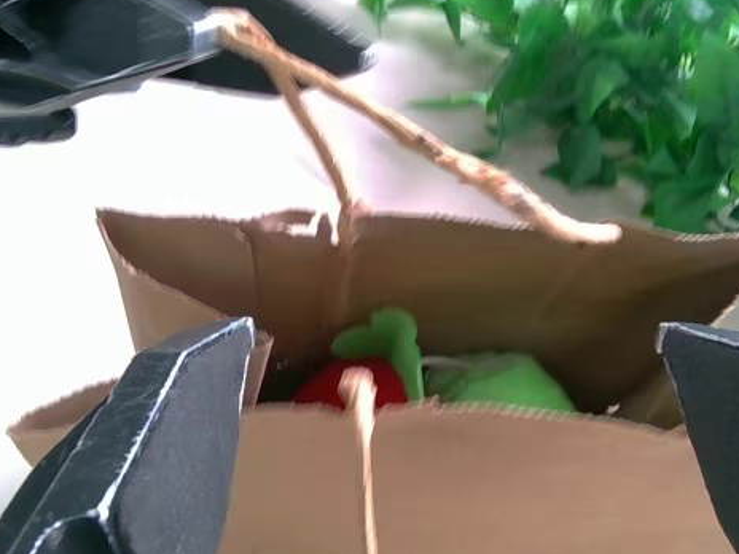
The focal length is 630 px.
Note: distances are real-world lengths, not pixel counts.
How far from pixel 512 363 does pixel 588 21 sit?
1.156 feet

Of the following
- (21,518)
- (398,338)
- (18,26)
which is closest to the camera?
(21,518)

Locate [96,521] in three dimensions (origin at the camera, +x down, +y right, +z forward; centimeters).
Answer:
(2.2, -2.4, 5.7)

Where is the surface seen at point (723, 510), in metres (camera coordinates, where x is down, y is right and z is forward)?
(0.032, 0.048, 0.082)

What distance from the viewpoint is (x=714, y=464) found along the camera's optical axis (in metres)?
0.085

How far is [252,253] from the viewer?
190 millimetres

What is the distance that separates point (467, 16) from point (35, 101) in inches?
22.38

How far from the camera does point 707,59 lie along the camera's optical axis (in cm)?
44.9

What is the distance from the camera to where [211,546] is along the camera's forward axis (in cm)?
8.0

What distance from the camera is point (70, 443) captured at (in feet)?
0.219

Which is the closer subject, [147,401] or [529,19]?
[147,401]

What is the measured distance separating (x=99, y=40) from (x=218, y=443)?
0.084 metres

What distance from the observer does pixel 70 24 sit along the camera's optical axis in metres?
0.124

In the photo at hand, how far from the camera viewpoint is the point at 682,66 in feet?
1.540

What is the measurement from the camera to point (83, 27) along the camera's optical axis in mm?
124

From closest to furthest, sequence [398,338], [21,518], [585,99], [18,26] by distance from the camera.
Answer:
1. [21,518]
2. [18,26]
3. [398,338]
4. [585,99]

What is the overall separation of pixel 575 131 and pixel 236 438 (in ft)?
1.525

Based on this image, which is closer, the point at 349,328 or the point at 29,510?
the point at 29,510

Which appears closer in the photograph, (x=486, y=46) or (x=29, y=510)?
(x=29, y=510)

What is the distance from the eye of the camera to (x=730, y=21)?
44.6cm

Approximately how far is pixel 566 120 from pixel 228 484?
49.0cm

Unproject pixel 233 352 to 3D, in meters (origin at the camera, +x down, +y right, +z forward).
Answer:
(0.011, -0.021, 0.097)
